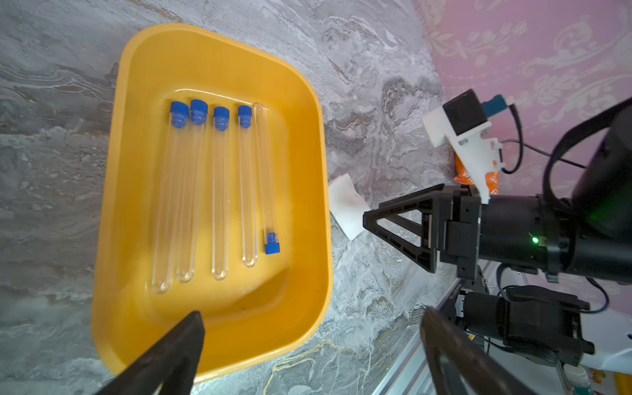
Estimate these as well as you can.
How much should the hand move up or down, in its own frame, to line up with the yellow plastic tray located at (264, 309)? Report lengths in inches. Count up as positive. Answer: -4.3
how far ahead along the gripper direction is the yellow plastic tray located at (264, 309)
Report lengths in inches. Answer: 3.5
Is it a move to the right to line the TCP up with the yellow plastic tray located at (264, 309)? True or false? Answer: False.
